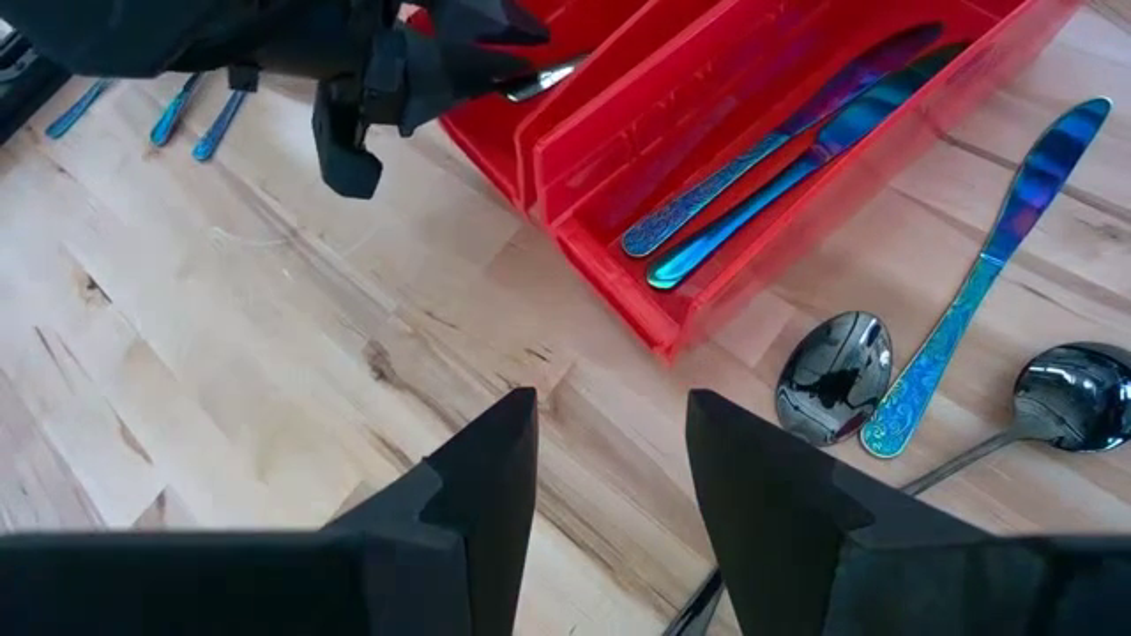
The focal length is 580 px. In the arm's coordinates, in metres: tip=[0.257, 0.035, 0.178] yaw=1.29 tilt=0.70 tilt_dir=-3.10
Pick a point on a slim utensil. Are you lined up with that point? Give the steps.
Slim utensil: at (661, 276)
Spot straight below the gripper: (683, 463)
Gap right in the image ≈ -0.007 m
Gap up in the image ≈ 0.100 m
Image right, in the arm's axes = (cos(yaw), sin(yaw)) = (cos(1.29), sin(1.29)) = (0.277, 0.961)
Image up, in the arm's axes = (-sin(yaw), cos(yaw)) = (-0.961, 0.277)
Move = gap right · image right + gap up · image up = -0.007 · (0.277, 0.961) + 0.100 · (-0.961, 0.277) = (-0.098, 0.021) m
New position = tip + move = (0.257, 0.035) + (-0.098, 0.021) = (0.159, 0.056) m
Distance to move = √((-0.098)² + 0.021²) = 0.100 m
Lined up (within 0.02 m)? 0.100 ≥ 0.02, so no
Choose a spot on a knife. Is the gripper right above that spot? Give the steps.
Knife: at (1062, 143)
Spot straight below the gripper: (683, 463)
Gap right in the image ≈ 0.205 m
Gap up in the image ≈ 0.162 m
Image right, in the arm's axes = (cos(yaw), sin(yaw)) = (cos(1.29), sin(1.29)) = (0.277, 0.961)
Image up, in the arm's axes = (-sin(yaw), cos(yaw)) = (-0.961, 0.277)
Move = gap right · image right + gap up · image up = 0.205 · (0.277, 0.961) + 0.162 · (-0.961, 0.277) = (-0.099, 0.242) m
New position = tip + move = (0.257, 0.035) + (-0.099, 0.242) = (0.158, 0.277) m
Distance to move = √((-0.099)² + 0.242²) = 0.261 m
Lined up (within 0.02 m)? 0.261 ≥ 0.02, so no
